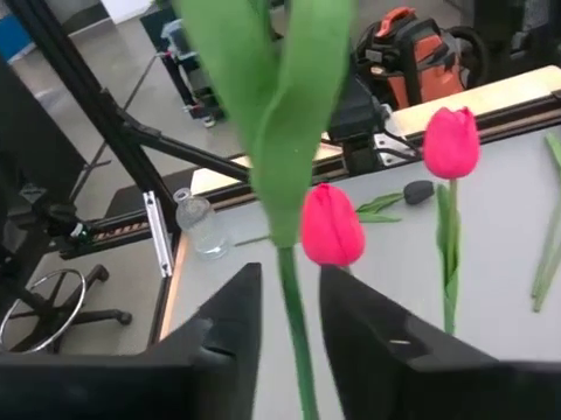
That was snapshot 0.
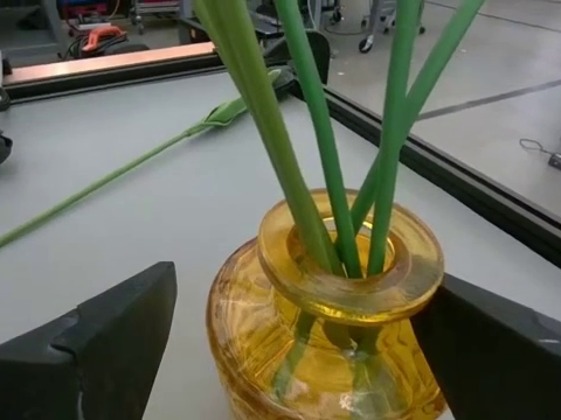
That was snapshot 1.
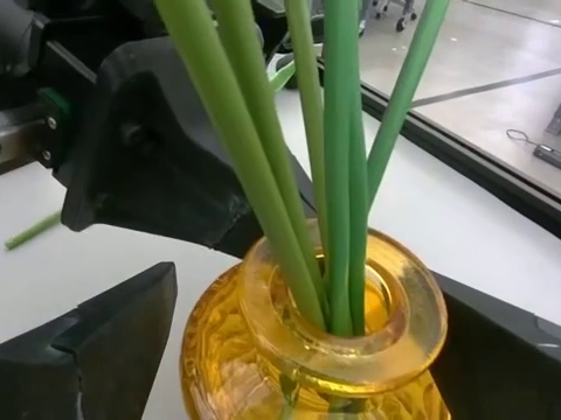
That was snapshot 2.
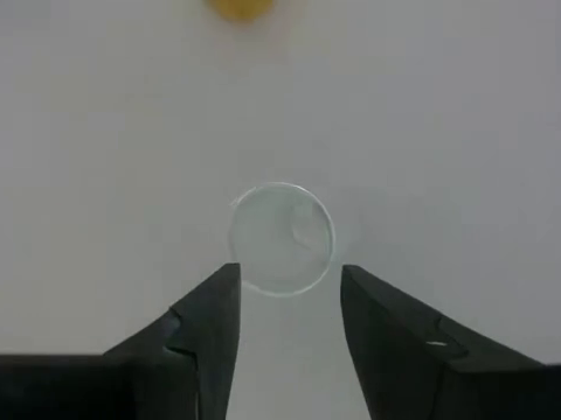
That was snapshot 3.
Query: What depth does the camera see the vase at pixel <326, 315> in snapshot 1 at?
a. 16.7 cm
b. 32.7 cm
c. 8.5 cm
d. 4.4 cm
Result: c.
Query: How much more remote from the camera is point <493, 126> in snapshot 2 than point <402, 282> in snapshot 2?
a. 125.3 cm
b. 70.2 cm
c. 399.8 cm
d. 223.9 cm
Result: d.
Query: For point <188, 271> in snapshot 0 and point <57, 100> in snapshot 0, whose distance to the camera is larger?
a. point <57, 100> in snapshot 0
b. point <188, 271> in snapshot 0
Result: a.
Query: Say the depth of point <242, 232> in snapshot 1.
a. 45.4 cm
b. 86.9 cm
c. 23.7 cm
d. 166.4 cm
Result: c.
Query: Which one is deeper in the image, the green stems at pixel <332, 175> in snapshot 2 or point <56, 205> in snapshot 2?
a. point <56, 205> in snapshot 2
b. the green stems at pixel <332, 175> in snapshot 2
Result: a.
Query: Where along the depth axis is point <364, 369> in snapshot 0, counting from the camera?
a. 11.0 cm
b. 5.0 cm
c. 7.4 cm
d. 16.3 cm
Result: c.
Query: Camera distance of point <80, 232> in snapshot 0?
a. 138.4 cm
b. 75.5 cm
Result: b.
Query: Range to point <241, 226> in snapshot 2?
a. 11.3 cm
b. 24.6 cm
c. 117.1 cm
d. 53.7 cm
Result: a.
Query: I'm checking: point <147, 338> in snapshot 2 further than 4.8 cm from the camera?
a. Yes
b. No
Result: a.
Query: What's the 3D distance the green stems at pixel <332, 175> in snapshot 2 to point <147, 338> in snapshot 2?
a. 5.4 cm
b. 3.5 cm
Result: a.
